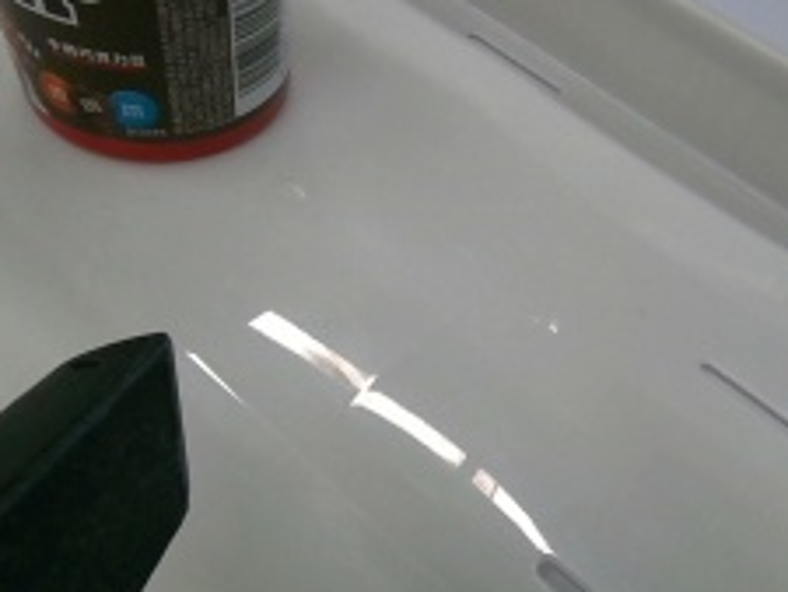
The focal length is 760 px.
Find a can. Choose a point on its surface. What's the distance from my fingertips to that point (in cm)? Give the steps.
Where the fingertips would meet: at (517, 352), depth: about 11.2 cm
Can: at (145, 22), depth: about 15.4 cm
Ahead = object depth - fingertip depth = 15.4 - 11.2 = 4.2 cm
Right of the fingertips: about -7.2 cm
Down from the fingertips: about -6.4 cm
Straight-line distance = sqrt(ahead^2 + right^2 + down^2) = sqrt(4.2^2 + (-7.2)^2 + (-6.4)^2) = 10.5 cm
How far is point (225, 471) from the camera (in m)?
0.14
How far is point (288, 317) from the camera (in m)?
0.17
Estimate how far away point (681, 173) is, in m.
0.22
